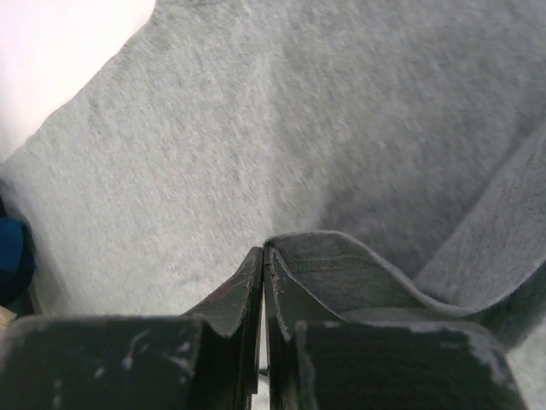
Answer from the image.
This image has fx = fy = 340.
Point to a grey shirt, then give the depth in meters.
(341, 257), 0.156 meters

